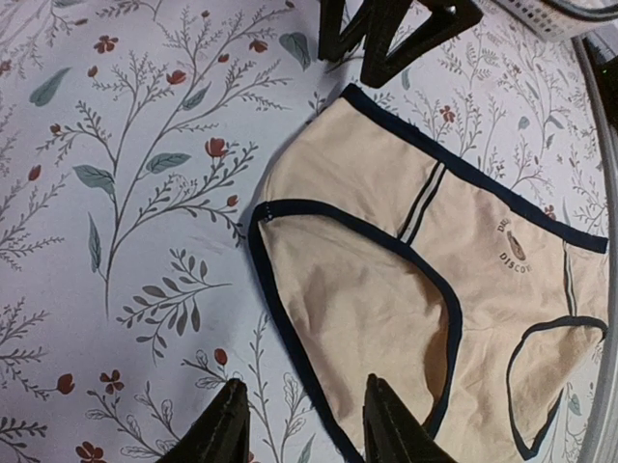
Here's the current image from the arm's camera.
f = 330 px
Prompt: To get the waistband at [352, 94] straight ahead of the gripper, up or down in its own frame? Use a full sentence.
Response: In gripper coordinates, pointing straight at the waistband at [352, 94] requires the gripper to move up.

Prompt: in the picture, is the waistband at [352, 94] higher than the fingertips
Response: Yes.

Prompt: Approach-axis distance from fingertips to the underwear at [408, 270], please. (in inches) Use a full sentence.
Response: Along where the gripper points, the separation between its tips and the underwear at [408, 270] is 3.3 in.

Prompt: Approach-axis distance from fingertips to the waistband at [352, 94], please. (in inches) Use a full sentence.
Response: Along where the gripper points, the separation between its tips and the waistband at [352, 94] is 5.5 in.

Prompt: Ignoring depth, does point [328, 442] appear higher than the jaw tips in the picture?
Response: No.

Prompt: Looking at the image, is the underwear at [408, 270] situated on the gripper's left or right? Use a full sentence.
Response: In the photo, the underwear at [408, 270] is found to the right of the gripper.

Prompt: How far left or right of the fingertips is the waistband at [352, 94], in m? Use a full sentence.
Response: Taken left-right from the claw, the waistband at [352, 94] is located 0.027 m right.

